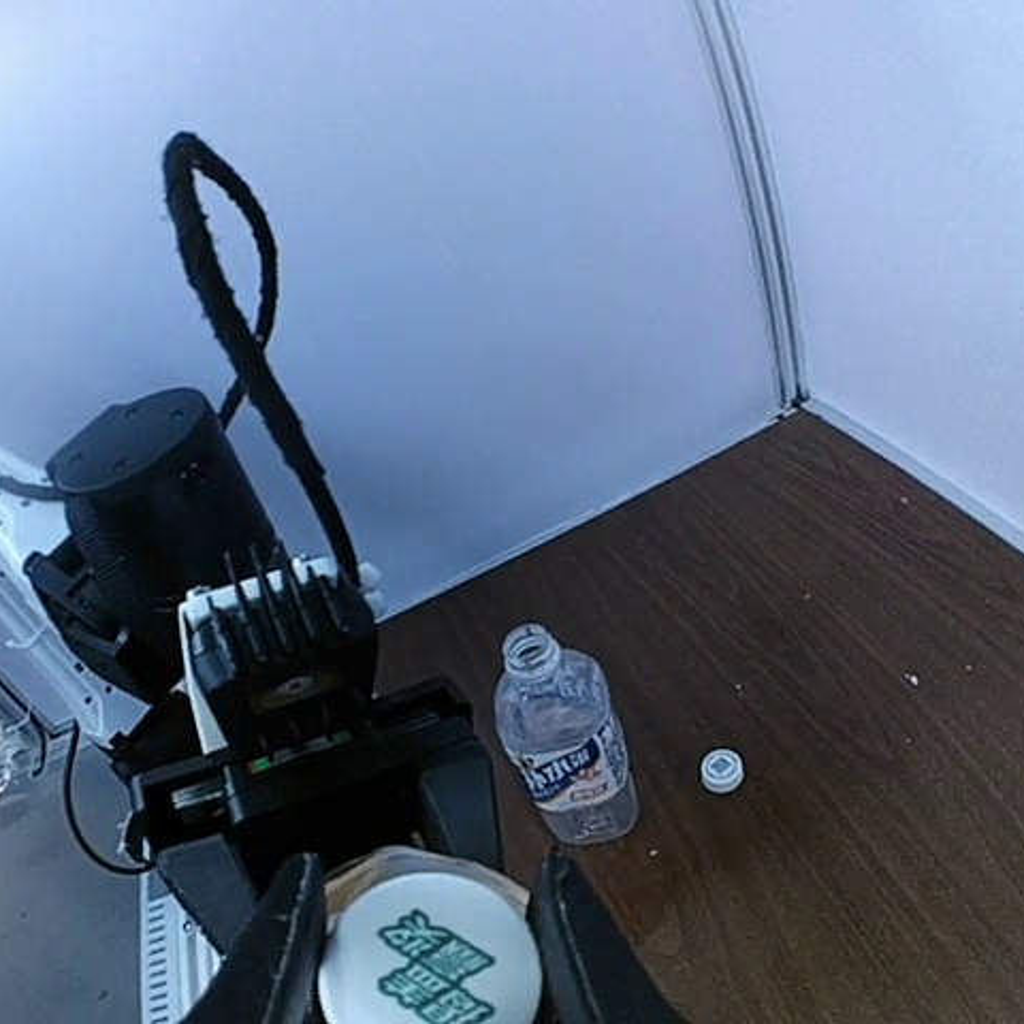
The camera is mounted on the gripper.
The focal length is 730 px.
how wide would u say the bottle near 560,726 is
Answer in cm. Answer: 6.5
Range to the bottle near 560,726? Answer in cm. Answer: 38.5
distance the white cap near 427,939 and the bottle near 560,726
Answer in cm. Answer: 32.7
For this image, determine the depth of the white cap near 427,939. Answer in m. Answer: 0.075
